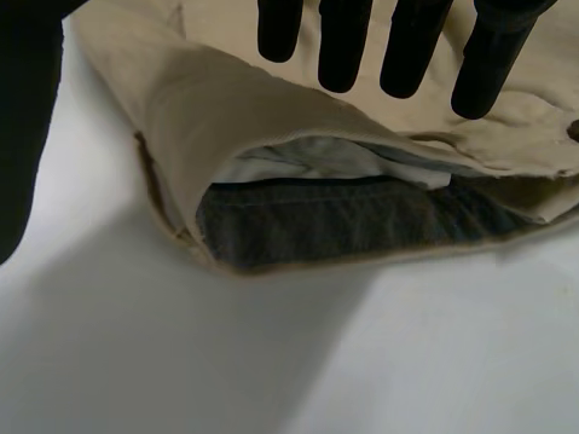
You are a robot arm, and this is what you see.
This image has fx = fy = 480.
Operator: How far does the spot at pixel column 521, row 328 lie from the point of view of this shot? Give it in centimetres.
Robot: 20.8 cm, roughly.
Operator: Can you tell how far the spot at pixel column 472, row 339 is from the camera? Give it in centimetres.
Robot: About 19.8 cm from the camera.
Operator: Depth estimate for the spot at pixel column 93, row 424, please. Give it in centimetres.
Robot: 15.1 cm, roughly.
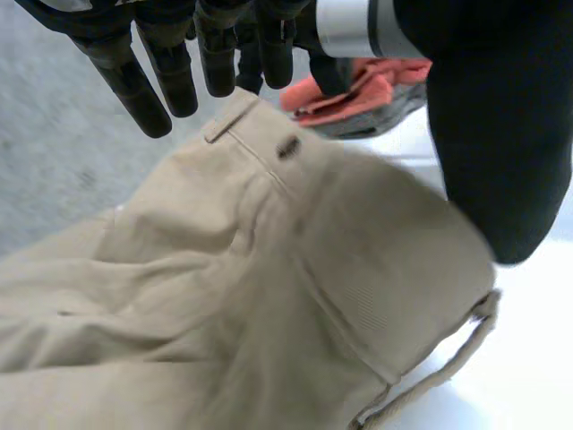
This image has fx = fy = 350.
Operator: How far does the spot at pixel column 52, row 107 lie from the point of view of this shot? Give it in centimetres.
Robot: 58.7 cm, roughly.
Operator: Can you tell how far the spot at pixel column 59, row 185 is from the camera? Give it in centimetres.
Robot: About 60.4 cm from the camera.
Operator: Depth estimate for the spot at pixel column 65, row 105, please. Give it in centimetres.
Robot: 60.0 cm, roughly.
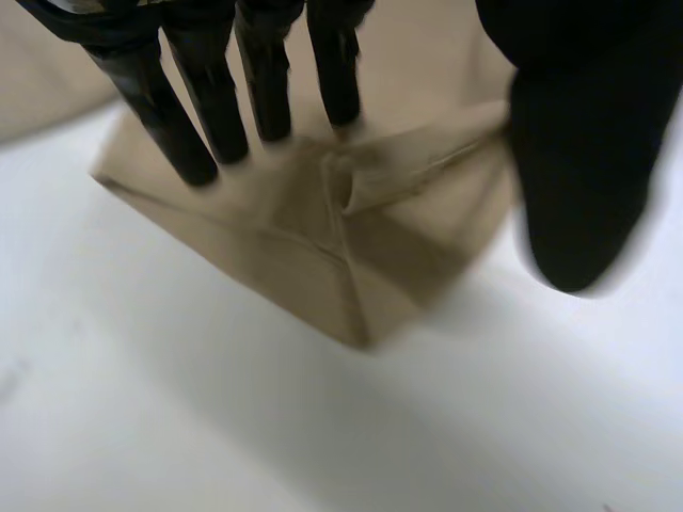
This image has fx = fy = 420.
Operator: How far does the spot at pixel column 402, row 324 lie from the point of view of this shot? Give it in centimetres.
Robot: 23.6 cm, roughly.
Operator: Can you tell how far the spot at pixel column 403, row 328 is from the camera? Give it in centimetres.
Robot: About 23.6 cm from the camera.
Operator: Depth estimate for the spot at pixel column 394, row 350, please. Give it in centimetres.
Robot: 23.2 cm, roughly.
